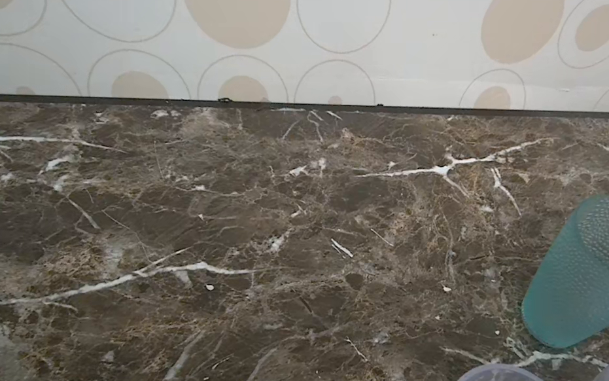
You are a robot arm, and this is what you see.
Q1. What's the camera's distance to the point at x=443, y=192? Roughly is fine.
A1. 47 cm.

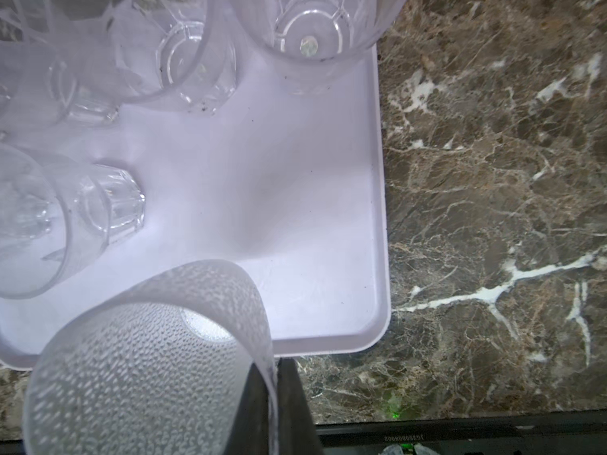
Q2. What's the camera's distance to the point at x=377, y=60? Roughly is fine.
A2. 21 cm.

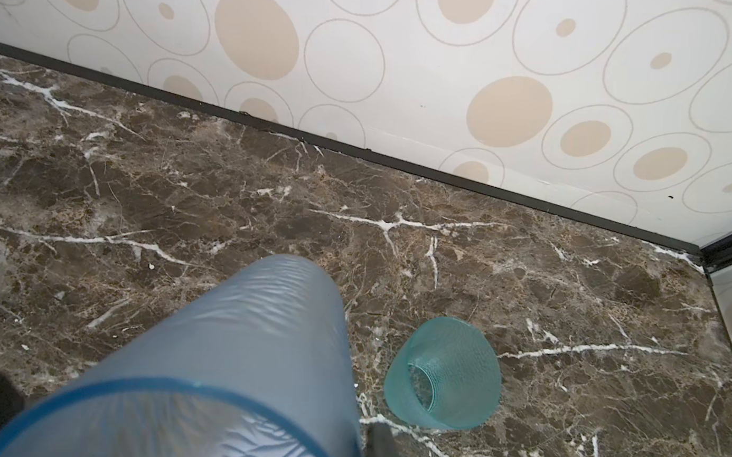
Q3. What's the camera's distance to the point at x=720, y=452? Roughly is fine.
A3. 41 cm.

